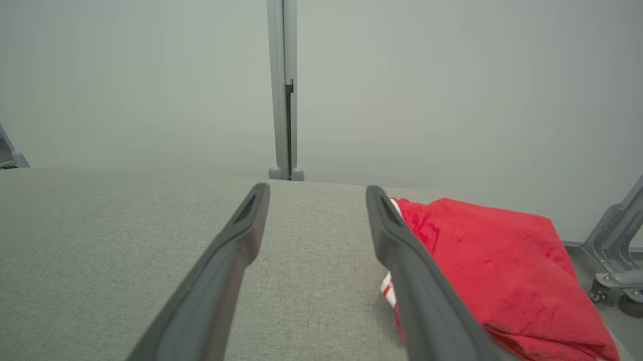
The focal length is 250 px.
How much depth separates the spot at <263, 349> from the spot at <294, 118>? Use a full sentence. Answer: The spot at <294, 118> is more remote from the camera than the spot at <263, 349> by 0.482 meters.
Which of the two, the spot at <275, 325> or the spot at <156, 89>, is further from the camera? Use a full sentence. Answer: Measured from the camera, the farther of the spot at <275, 325> and the spot at <156, 89> is the spot at <156, 89>.
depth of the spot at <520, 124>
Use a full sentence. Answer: The estimated depth of the spot at <520, 124> from the camera is 0.629 meters.
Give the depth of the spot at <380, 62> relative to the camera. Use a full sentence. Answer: In camera coordinates, the spot at <380, 62> has a depth of 0.599 meters.
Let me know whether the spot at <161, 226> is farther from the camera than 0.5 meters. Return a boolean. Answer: False
